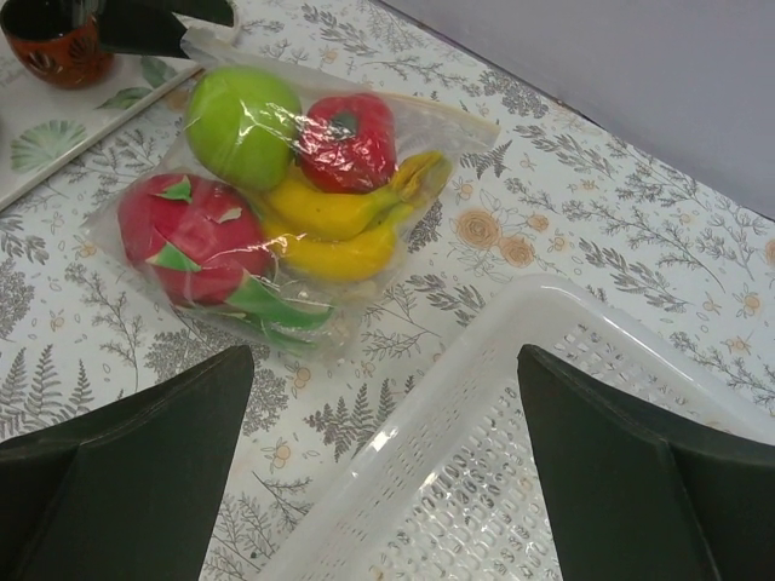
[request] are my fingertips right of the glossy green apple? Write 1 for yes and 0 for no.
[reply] 1
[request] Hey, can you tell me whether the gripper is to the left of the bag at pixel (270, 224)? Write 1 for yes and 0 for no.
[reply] 0
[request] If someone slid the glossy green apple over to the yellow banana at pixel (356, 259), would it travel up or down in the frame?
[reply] Down.
